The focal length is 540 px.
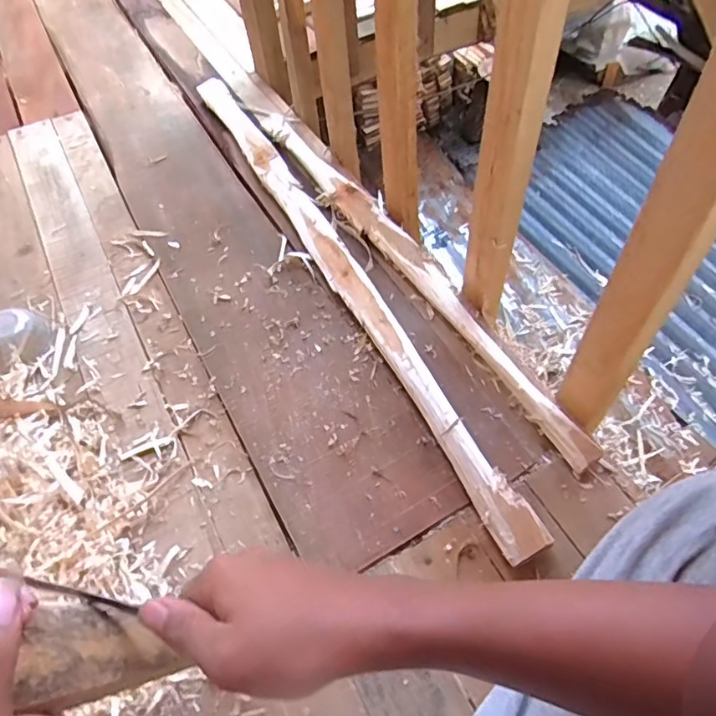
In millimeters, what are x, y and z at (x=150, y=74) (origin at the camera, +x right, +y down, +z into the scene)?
(-446, -612, 1174)

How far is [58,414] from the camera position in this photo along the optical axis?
0.683 metres

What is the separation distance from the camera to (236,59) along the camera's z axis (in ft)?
3.867

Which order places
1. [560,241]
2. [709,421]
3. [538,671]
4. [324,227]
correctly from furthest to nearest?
[560,241], [709,421], [324,227], [538,671]

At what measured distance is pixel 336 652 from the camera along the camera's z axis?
26.4 cm

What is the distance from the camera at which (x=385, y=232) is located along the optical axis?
0.788m

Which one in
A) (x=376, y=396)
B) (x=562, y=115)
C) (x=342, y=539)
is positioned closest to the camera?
(x=342, y=539)

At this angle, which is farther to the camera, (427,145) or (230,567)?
(427,145)

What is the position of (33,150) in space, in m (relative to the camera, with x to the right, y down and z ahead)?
(-0.619, -0.396, 1.038)

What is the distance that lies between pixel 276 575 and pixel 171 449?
0.399 m

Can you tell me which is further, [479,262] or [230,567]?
[479,262]

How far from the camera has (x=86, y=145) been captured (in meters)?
1.032

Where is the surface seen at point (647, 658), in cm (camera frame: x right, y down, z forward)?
(14.7, 15.3, 27.6)

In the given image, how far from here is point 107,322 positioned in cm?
77.4

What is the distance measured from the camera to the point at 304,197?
84.8 centimetres

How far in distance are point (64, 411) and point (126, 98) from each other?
0.747 m

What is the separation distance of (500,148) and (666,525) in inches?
14.94

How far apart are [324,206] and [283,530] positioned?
51.6cm

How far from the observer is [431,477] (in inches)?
24.00

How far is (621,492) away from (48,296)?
2.682 feet

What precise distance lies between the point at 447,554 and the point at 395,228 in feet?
1.486

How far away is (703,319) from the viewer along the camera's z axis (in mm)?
1340

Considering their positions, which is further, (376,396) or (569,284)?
(569,284)
